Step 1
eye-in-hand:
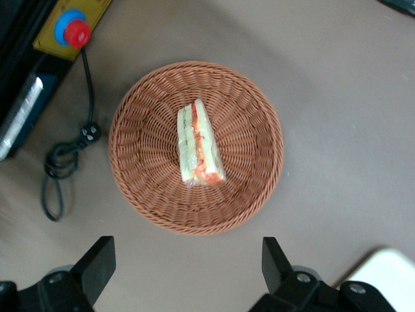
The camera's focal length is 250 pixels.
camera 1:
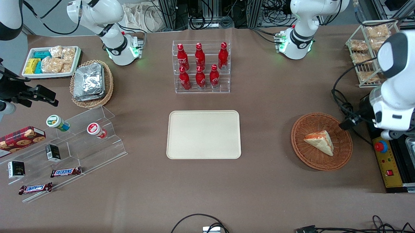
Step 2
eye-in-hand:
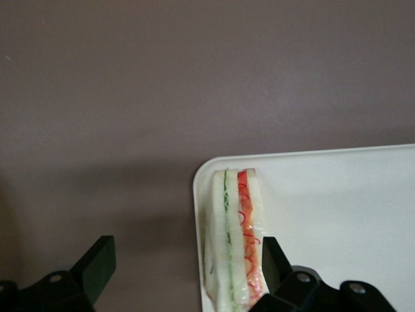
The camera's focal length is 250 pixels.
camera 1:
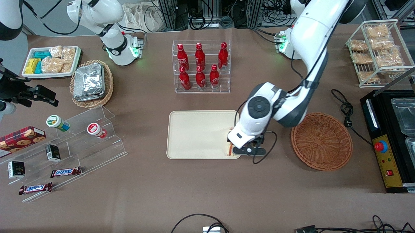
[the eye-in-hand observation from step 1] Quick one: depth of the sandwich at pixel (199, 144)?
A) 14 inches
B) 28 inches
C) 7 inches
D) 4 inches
A)
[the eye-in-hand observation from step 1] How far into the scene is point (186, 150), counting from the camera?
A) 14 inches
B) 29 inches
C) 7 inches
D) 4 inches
A)
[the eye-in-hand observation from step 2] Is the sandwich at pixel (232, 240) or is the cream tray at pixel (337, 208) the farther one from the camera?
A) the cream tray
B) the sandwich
A)
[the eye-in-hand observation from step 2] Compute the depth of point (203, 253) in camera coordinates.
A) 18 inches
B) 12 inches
B)
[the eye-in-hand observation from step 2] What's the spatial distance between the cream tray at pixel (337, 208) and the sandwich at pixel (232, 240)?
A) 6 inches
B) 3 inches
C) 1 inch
A)
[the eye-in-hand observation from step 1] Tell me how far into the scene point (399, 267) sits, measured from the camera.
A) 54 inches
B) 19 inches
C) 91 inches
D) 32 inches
B)
